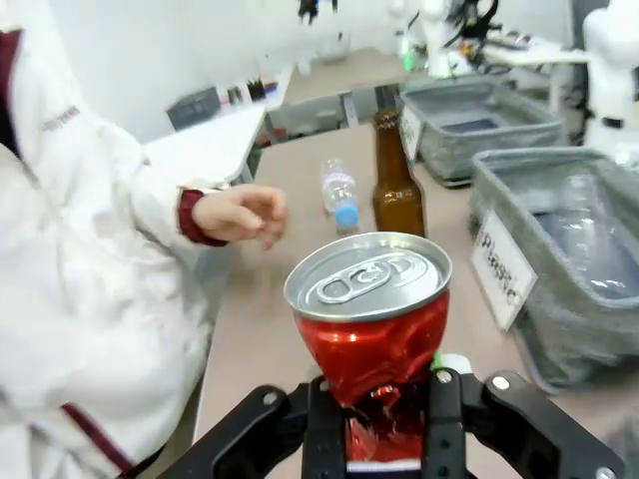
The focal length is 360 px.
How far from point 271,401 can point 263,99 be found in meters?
1.802

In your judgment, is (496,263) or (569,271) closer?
(569,271)

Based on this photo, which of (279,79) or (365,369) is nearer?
(365,369)

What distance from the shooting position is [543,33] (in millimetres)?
2622

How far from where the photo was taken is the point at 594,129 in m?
0.610

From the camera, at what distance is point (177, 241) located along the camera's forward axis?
422mm

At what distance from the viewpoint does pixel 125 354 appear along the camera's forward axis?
12.87 inches

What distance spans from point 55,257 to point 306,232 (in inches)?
13.49

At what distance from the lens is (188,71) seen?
2698mm

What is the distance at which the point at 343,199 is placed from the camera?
504 millimetres

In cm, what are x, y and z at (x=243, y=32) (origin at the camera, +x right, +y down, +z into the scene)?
(-67.0, -185.7, 274.1)

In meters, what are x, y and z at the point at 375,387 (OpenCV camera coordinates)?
(0.016, 0.041, 0.098)

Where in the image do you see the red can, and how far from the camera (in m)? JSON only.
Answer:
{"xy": [374, 324], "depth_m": 0.093}

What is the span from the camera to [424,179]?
571mm

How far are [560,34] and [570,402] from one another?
12.834ft

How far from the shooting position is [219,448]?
3.31 inches

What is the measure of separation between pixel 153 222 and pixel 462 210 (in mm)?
412

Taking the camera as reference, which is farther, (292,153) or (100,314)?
(292,153)
